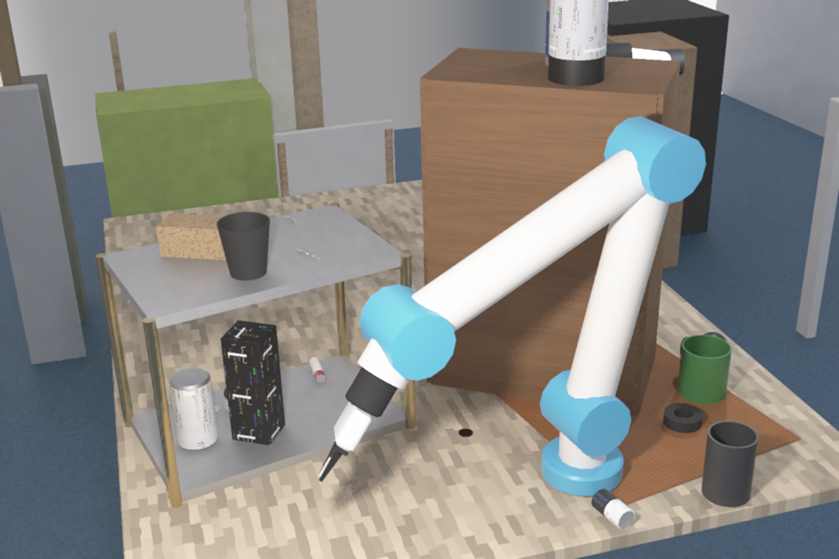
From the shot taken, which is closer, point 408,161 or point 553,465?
point 553,465

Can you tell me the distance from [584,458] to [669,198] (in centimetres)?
42.6

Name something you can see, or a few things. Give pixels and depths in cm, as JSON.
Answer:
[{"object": "can", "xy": [193, 409], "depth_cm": 169.4}, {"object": "cup", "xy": [245, 244], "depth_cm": 156.8}]

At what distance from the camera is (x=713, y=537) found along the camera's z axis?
2950mm

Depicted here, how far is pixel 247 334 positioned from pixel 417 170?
4088mm

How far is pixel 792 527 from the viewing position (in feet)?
9.786

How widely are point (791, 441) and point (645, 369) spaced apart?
26.3cm

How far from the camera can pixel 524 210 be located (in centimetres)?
172.6

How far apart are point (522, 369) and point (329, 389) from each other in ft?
1.131

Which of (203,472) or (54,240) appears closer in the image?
(203,472)

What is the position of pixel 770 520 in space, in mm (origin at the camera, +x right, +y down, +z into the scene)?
(995, 682, 3012)

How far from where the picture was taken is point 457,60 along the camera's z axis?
5.877 ft

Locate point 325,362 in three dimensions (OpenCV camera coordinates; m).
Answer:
(-0.175, 0.154, 1.983)

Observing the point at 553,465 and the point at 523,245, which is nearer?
the point at 523,245

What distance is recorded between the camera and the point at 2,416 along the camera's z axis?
359.5 cm

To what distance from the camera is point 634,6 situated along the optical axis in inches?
182.46

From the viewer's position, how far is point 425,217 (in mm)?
1794

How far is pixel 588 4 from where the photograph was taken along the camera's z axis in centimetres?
158.0
